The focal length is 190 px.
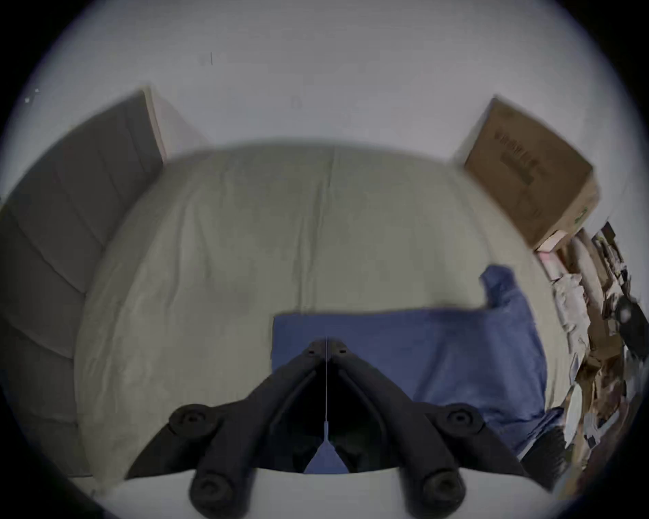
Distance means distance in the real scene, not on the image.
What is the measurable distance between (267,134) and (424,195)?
0.580 m

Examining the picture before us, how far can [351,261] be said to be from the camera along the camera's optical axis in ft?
1.056

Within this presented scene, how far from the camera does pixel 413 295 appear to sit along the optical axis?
298mm

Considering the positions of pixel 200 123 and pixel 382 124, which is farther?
pixel 382 124

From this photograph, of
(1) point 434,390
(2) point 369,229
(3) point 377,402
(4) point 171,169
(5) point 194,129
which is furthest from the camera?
(5) point 194,129

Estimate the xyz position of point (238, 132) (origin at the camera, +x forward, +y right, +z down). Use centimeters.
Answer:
(60.3, -33.3, -49.4)

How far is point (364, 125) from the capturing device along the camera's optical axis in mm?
655

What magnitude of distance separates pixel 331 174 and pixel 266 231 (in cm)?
24.4

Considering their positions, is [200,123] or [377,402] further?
[200,123]

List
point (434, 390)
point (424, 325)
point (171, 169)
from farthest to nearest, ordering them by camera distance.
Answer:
point (171, 169), point (424, 325), point (434, 390)

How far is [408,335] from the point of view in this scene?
0.855 feet

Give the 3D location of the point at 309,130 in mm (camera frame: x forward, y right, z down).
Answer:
(651, -58, -507)

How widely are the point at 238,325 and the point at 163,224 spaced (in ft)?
0.989

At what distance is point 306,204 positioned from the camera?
39.0cm

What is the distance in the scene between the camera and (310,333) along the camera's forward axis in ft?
0.820

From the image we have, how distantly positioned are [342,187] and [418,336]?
355 millimetres

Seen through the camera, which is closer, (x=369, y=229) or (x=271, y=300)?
(x=271, y=300)

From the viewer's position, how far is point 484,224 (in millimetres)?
450

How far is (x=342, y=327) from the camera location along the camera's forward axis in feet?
0.851

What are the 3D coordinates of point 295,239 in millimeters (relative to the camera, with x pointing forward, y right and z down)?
(336, -51, -35)

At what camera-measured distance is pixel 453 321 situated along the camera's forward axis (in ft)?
0.905

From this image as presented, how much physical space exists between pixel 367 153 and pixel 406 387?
637mm

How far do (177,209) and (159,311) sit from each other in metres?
0.244
